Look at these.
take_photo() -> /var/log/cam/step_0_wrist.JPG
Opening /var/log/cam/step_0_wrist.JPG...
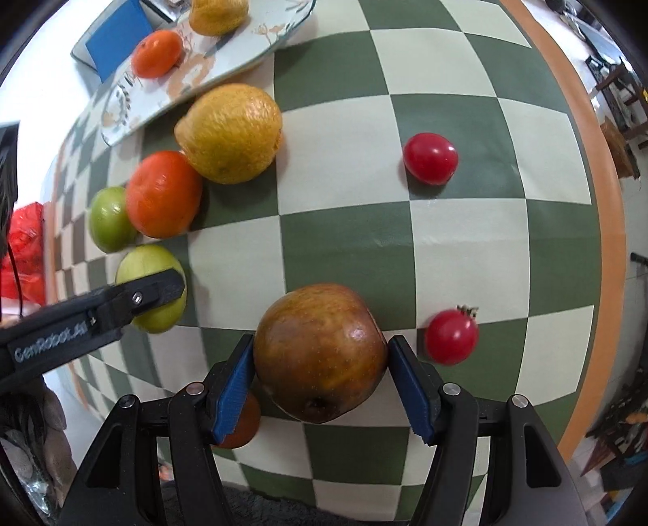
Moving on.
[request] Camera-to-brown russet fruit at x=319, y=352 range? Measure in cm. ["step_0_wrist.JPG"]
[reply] About 8.4 centimetres.
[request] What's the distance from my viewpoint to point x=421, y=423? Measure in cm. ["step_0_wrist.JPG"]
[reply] About 6.6 centimetres.
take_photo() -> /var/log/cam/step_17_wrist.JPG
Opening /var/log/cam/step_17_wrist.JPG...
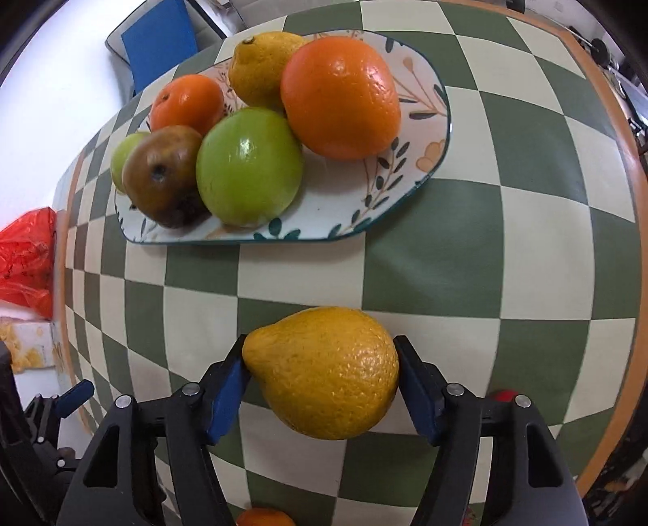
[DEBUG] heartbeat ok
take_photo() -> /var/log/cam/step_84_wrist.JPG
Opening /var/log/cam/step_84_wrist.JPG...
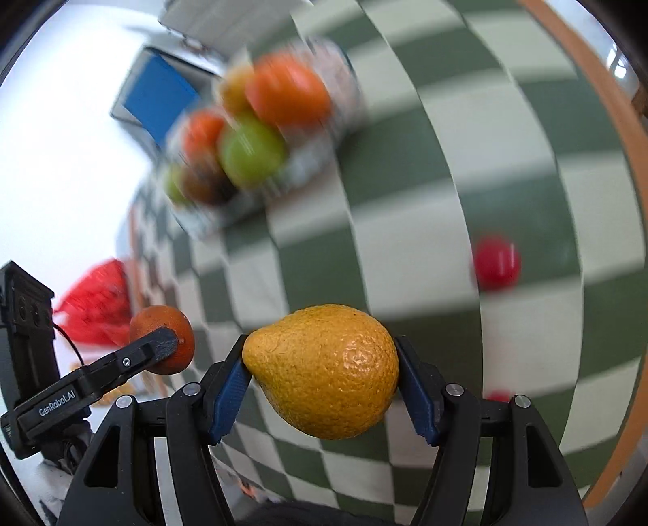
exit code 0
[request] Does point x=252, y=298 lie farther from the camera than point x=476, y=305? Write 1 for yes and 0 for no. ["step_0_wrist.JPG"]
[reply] 1
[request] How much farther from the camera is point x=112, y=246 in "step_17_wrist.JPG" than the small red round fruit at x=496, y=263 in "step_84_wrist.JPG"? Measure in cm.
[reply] 7.6 centimetres.
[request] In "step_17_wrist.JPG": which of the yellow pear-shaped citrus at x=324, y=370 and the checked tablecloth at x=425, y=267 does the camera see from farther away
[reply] The checked tablecloth.
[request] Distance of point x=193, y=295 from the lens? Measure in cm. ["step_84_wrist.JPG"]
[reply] About 34.1 centimetres.
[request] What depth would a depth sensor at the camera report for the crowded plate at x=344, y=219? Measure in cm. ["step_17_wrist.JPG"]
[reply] About 11.4 centimetres.
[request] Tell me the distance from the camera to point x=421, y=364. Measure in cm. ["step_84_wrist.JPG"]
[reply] About 8.8 centimetres.
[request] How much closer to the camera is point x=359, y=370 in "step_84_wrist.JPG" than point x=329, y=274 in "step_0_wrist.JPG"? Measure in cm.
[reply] 7.0 centimetres.
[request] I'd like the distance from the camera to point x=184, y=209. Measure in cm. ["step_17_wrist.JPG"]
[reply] About 12.1 centimetres.
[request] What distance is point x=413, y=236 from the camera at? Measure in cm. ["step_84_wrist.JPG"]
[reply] About 16.7 centimetres.
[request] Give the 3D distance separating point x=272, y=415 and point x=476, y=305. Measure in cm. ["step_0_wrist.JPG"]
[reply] About 16.9 centimetres.
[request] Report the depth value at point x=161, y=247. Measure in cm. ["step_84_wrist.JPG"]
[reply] About 40.7 centimetres.
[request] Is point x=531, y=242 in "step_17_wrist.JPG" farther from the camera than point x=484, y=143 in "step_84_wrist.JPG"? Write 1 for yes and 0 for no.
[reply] 0
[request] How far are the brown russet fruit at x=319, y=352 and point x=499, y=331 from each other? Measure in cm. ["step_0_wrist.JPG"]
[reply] About 12.3 centimetres.
